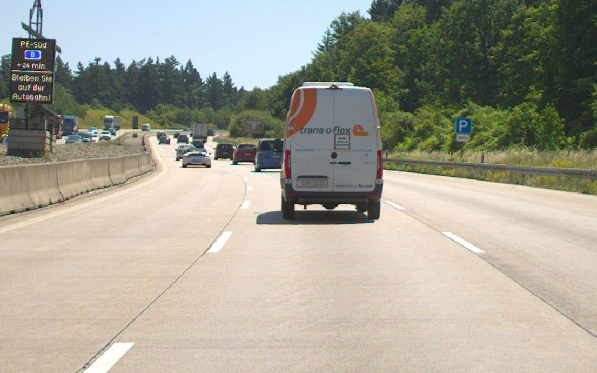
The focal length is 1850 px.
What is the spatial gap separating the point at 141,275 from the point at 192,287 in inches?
74.9

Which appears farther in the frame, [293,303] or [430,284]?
[430,284]

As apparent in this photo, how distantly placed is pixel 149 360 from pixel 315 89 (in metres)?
21.6

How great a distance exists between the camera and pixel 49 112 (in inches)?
2368

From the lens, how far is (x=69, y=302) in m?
17.8

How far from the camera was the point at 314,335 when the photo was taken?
1480 centimetres

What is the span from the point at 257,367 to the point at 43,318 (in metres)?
4.09

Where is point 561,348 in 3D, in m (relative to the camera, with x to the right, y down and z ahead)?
(1.97, 1.21, 13.85)

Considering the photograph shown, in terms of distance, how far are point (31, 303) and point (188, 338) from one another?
337cm

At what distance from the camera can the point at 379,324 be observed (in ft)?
51.7

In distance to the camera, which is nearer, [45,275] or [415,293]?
[415,293]

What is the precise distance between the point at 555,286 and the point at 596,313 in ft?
9.82

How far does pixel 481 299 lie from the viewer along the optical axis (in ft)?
59.3

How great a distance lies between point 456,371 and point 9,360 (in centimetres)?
318

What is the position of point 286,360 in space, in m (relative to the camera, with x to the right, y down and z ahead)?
(-0.08, 1.22, 13.13)

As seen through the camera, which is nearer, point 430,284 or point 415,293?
point 415,293

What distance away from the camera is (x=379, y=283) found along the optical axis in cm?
2020

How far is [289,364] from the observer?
42.1ft

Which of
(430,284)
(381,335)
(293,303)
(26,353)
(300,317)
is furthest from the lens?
(430,284)

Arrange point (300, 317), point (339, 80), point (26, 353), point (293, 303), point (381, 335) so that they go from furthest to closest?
point (339, 80)
point (293, 303)
point (300, 317)
point (381, 335)
point (26, 353)

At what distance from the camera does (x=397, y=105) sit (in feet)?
114

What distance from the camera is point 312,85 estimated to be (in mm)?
34523

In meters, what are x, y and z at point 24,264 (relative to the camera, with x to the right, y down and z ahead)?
(-3.45, 0.97, 23.40)
